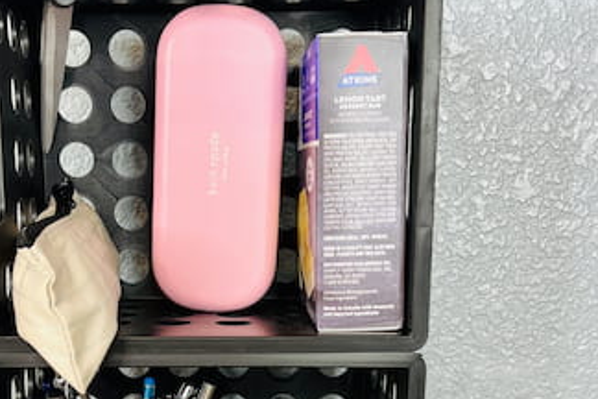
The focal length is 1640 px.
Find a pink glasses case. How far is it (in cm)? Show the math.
Position in the image: (218, 156)
Opposite edges: (211, 311), (222, 4)
Size in the image = √((222 − 211)² + (311 − 4)²) = 307 px
Physical size ≈ 16.6 cm
Depth = focal length × physical size / size in the image = 1640 × 16.6 / 307 = 88.7 cm
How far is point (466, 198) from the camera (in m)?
1.03
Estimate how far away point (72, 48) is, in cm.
98.5
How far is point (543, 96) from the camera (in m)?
1.02
